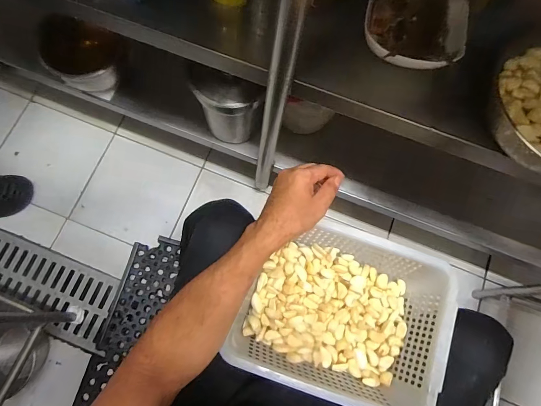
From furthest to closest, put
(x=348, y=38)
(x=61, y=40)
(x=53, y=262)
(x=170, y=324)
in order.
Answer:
(x=53, y=262)
(x=61, y=40)
(x=348, y=38)
(x=170, y=324)

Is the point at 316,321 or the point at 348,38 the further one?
the point at 348,38

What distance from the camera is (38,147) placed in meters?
1.08

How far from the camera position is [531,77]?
1.624 feet

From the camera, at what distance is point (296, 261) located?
1.828 ft

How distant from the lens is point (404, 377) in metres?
0.50

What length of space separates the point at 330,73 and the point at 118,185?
0.71 meters

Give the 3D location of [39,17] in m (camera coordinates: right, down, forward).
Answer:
(-0.529, -0.422, 0.747)

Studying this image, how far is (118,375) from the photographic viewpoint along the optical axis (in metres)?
0.37

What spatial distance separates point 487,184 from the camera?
3.120 feet

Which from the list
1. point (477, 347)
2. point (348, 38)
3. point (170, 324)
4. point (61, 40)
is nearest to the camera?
point (170, 324)

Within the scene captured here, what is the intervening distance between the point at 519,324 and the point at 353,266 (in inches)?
22.92

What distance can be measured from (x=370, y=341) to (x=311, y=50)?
49.9 cm

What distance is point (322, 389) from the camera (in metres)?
0.46

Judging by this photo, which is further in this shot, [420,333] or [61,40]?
[61,40]

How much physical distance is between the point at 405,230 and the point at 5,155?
1.25 metres

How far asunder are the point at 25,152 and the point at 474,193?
4.496 feet

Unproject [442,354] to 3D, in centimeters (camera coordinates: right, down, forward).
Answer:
(24.4, 21.7, 48.3)

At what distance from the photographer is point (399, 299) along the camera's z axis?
57.2 cm

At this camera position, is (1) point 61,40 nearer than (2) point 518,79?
No

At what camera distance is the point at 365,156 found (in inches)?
40.87

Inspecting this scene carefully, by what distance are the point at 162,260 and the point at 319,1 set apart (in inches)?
28.72

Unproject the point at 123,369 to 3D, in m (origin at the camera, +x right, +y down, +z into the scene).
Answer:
(-0.174, 0.198, 0.374)
